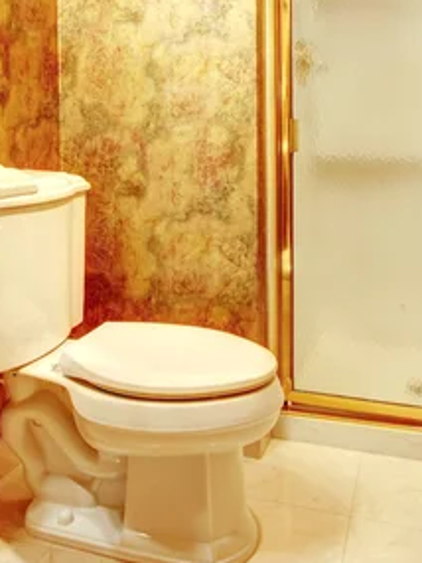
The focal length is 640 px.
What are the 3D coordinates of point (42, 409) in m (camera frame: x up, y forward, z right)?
(-0.28, 1.52, -0.38)

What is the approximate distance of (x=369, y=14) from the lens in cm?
182

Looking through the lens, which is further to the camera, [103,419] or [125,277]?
[125,277]

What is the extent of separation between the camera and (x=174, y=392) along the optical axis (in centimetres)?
126

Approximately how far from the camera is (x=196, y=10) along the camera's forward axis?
5.68ft

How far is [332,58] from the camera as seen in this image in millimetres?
1861

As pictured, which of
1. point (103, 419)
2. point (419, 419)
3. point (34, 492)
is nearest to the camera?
point (103, 419)

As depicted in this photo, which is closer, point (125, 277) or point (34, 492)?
point (34, 492)

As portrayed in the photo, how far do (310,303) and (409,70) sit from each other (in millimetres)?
770

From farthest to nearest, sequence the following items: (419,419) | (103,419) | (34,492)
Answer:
(419,419), (34,492), (103,419)

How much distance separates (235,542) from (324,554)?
201 mm

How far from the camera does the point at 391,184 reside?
6.24ft

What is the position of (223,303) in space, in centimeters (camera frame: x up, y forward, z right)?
(-6, 185, 4)

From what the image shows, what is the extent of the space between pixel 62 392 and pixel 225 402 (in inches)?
17.2

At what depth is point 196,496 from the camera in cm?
142

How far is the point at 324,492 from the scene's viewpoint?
67.7 inches

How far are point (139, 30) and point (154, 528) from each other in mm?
1297

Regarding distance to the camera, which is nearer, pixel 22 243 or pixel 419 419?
pixel 22 243

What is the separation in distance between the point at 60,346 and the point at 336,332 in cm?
89

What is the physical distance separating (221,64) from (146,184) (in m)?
0.41

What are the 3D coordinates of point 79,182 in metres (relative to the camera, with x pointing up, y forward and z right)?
(0.24, 1.52, -0.31)

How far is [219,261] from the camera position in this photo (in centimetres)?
184

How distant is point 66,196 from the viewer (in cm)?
143
